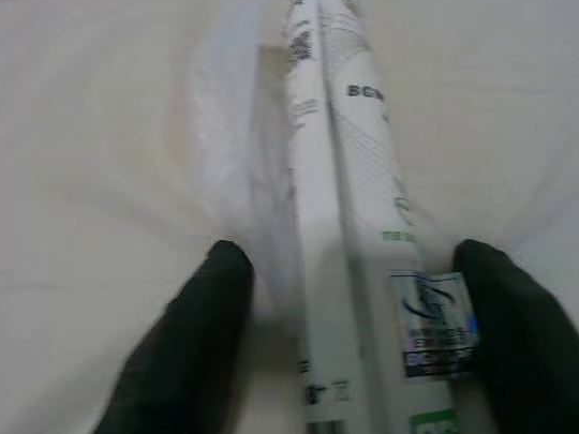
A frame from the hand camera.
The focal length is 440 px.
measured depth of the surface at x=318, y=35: 0.114 m
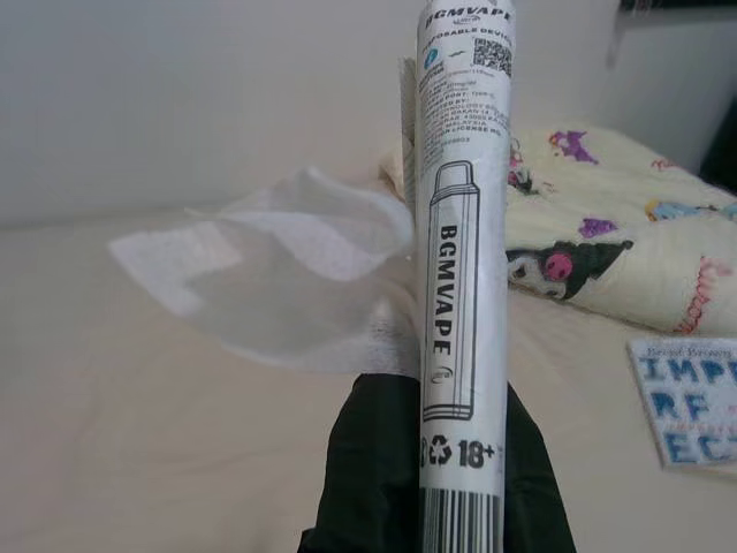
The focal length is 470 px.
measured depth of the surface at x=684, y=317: 0.646 m
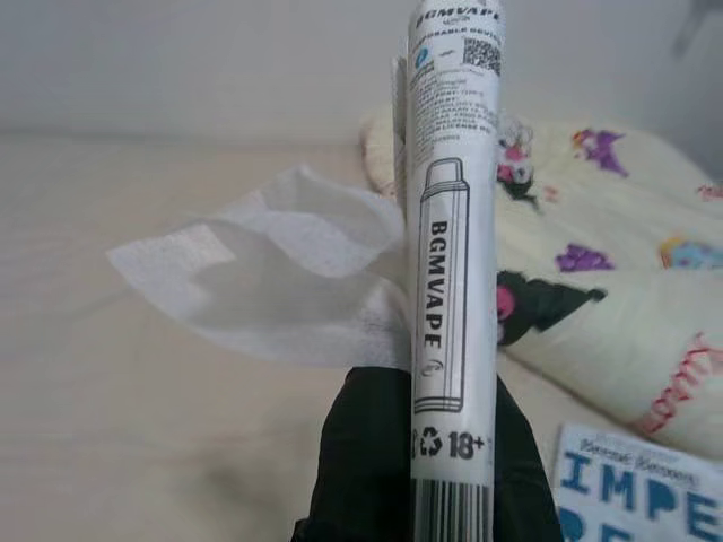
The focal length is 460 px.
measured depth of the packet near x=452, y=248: 0.074 m
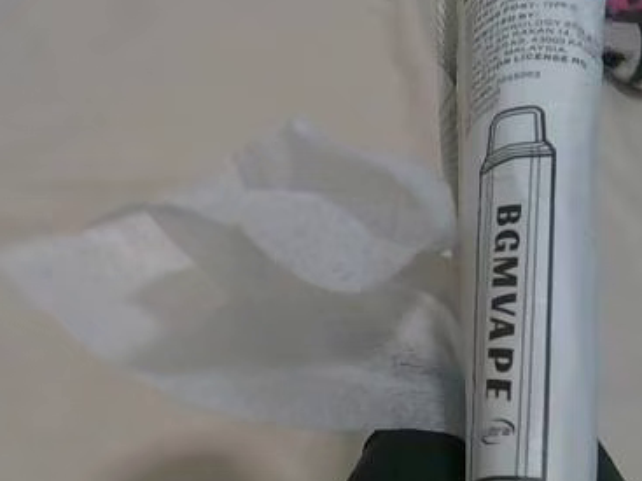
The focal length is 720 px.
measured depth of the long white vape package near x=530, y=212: 0.078 m
